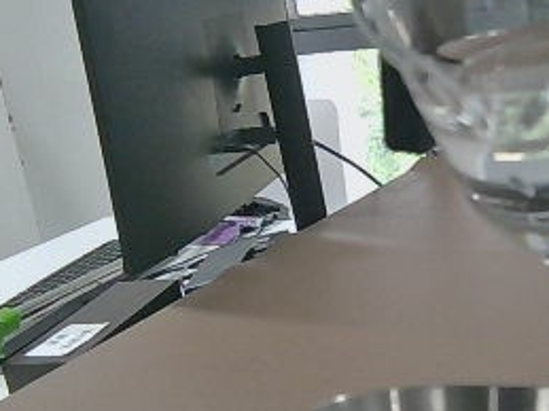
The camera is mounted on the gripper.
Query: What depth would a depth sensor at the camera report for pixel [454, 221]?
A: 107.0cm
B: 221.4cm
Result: A
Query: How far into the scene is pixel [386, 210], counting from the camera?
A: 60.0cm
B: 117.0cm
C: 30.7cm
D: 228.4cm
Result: B
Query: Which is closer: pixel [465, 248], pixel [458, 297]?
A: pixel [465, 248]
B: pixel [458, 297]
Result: B
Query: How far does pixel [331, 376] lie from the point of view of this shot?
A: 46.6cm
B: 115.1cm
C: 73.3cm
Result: C
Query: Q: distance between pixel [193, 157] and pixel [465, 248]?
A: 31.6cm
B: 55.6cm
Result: A
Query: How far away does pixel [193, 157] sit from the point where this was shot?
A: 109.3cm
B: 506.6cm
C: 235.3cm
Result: A
